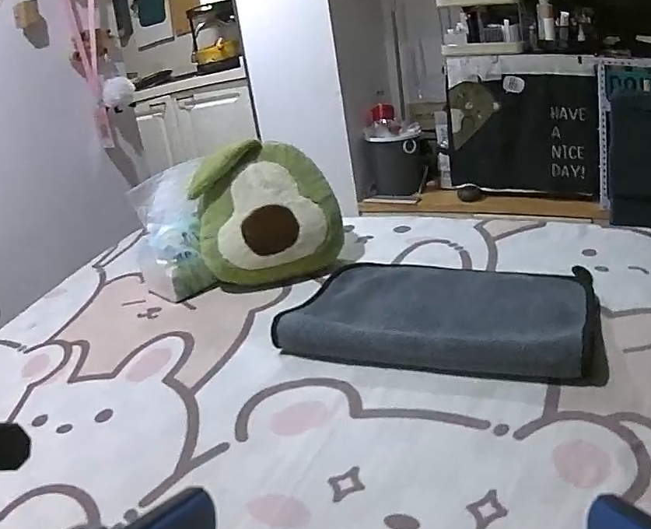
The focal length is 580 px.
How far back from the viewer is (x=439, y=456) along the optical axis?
404 mm

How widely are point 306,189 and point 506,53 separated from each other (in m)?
1.737

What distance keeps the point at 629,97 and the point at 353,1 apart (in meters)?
1.565

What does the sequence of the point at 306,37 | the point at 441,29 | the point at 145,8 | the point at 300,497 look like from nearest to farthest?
the point at 300,497, the point at 306,37, the point at 441,29, the point at 145,8

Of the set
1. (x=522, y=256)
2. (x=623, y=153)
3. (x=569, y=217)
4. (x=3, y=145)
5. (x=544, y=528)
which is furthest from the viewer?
(x=569, y=217)

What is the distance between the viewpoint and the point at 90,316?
29.91 inches

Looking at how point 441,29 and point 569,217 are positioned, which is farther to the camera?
point 441,29

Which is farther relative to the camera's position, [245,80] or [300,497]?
[245,80]

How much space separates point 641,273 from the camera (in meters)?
0.599

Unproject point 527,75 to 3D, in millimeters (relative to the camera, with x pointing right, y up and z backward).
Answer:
(762, 770, -2101)

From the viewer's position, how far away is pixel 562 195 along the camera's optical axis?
223.3 centimetres

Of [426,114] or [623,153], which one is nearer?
[623,153]

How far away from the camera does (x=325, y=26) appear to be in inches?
89.55

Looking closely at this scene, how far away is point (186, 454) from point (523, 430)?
0.905 feet

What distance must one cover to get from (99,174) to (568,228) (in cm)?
110.5

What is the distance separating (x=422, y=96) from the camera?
2721 millimetres

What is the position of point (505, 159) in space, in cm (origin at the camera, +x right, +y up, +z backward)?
(72.4, 45.1, -228.9)

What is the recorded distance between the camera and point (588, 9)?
195.5 centimetres

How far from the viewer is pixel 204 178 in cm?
71.7

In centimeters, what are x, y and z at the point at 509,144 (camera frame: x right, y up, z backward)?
(73.0, 50.9, -225.5)

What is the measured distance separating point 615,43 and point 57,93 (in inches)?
82.48

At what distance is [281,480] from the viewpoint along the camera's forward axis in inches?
16.17

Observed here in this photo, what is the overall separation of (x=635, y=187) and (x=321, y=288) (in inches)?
37.36
